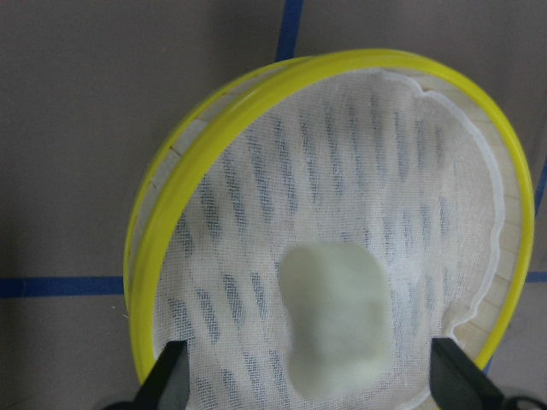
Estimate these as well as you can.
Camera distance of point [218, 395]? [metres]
0.202

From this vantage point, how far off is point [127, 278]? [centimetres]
16.8

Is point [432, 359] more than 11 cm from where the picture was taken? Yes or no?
Yes.

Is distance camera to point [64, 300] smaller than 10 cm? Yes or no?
No.

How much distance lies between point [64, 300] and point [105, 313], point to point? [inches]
0.8

